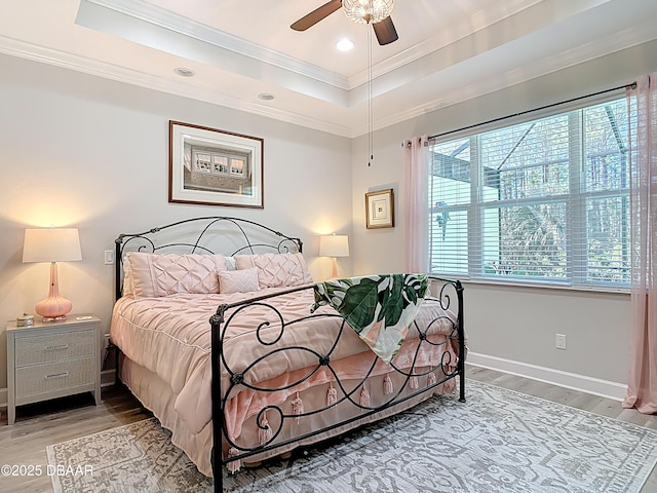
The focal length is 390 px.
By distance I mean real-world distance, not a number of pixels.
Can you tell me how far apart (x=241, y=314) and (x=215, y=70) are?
2.33m

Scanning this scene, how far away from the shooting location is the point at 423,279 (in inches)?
98.2

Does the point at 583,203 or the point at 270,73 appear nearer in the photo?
the point at 583,203

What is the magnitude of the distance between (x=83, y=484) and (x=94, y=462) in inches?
7.8

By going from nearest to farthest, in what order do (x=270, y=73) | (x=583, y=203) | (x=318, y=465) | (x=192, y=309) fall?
(x=318, y=465), (x=192, y=309), (x=583, y=203), (x=270, y=73)

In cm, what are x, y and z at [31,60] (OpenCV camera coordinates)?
(-232, -145, 305)

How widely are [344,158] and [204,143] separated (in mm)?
1935

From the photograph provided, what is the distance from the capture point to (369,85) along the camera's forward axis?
162 inches

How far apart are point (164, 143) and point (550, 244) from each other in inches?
142

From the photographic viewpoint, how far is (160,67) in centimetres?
337

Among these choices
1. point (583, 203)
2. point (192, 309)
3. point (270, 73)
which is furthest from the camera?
point (270, 73)

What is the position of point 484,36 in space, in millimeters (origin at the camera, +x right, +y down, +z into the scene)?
(1243, -1678, 3131)

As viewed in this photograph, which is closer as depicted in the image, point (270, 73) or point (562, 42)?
point (562, 42)

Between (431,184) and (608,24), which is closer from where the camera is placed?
(608,24)

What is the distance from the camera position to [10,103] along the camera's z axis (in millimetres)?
2973

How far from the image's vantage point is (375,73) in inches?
158

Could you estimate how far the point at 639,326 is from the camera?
108 inches

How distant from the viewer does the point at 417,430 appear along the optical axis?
7.95 feet

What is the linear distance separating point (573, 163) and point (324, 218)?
107 inches

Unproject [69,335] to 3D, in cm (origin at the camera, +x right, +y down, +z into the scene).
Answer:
(-186, 64, 281)

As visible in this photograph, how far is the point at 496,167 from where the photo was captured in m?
3.77

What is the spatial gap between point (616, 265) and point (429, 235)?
5.61 ft

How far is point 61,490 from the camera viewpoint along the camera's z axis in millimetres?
1857
